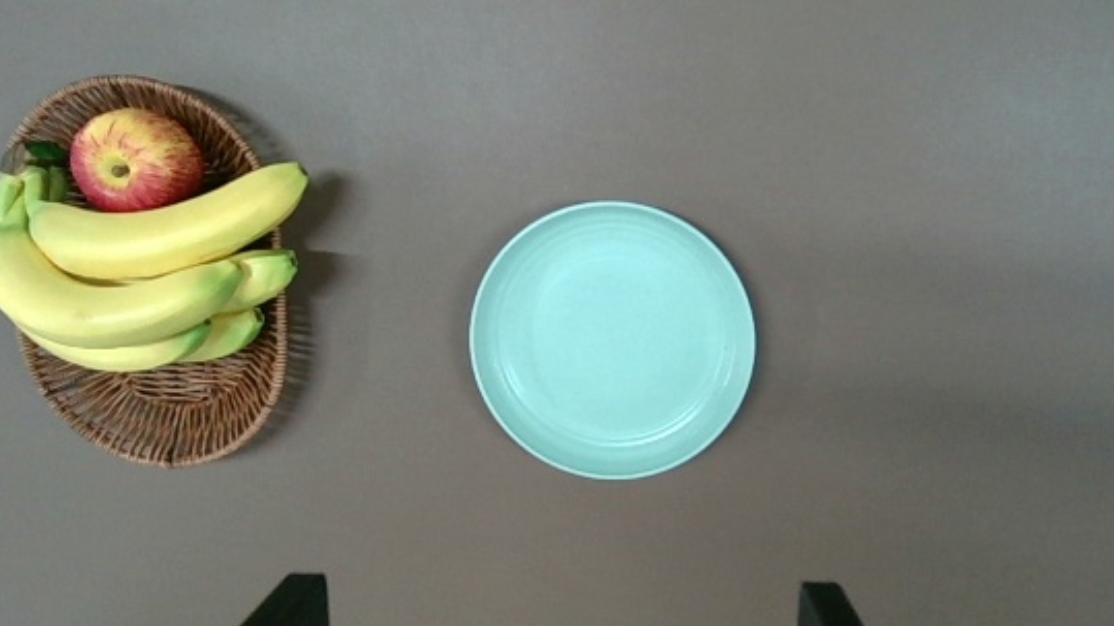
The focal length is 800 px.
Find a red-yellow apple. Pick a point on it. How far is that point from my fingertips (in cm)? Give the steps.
Where the fingertips would meet: at (563, 625), depth ≈ 16.4 cm
Red-yellow apple: at (137, 160), depth ≈ 50.5 cm
Forward = object depth − fingertip depth = 50.5 − 16.4 = 34.1 cm
Right of the fingertips ≈ -29.2 cm
Down from the fingertips ≈ -16.6 cm
Total distance = √(forward² + right² + down²) = √(34.1² + (-29.2)² + (-16.6)²) = 47.9 cm
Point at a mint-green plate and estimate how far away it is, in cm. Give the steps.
Location: (612, 337)
Opposite edges: (484, 276), (741, 404)
Size in pixels = √((741 − 484)² + (404 − 276)²) = 287 px
Actual size ≈ 20.1 cm
Depth = focal length × actual size ÷ size in pixels = 800 × 20.1 ÷ 287 = 56.0 cm
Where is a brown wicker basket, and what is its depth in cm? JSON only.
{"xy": [164, 420], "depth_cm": 60.5}
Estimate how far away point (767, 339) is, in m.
0.574
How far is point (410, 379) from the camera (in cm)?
60.0
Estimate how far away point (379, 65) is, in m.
0.551
